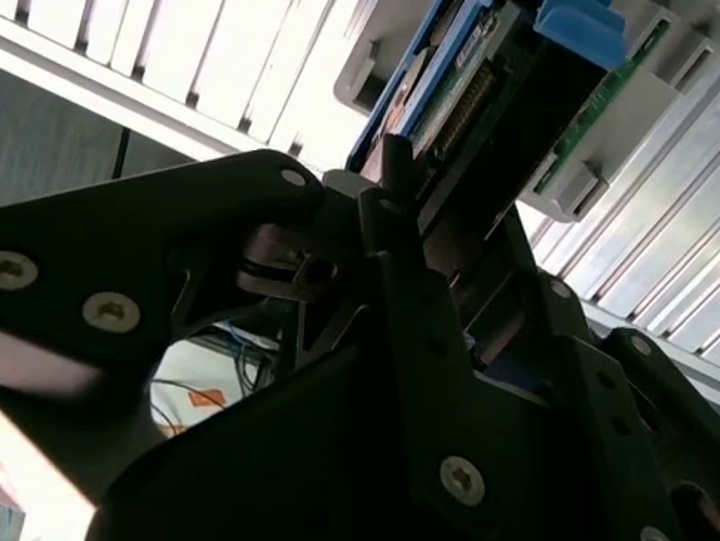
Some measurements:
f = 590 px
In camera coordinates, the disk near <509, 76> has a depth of 120 millimetres.
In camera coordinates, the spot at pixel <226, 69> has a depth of 406 millimetres.
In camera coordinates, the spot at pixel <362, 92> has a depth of 388 millimetres.
